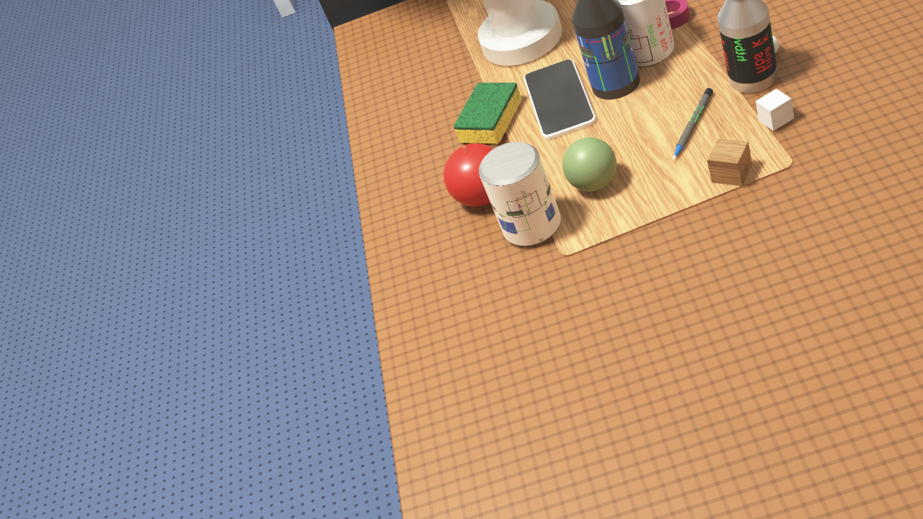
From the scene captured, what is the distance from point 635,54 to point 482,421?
58.9 centimetres

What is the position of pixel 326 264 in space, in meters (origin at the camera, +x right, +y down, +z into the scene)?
(-0.339, 0.012, 2.819)

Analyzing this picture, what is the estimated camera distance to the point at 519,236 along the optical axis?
4.433ft

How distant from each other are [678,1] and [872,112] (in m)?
0.356

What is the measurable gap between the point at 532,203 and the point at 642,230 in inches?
5.32

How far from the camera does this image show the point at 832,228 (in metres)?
1.240

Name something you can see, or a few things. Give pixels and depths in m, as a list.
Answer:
- phone (559, 99): 1.532 m
- ball (589, 163): 1.350 m

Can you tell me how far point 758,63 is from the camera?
140.0 centimetres

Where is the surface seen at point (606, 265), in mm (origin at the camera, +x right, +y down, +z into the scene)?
(169, 7, 1307)

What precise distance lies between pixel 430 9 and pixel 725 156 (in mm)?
683

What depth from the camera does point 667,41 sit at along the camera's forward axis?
151.7 cm

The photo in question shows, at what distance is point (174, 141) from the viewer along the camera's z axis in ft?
11.276

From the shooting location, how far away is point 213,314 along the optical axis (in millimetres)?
2821

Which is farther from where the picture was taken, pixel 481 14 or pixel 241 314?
pixel 241 314

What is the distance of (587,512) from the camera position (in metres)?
1.089

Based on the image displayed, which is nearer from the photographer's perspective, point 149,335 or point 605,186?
point 605,186

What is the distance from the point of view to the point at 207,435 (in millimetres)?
2538

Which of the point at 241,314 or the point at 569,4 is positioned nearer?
the point at 569,4
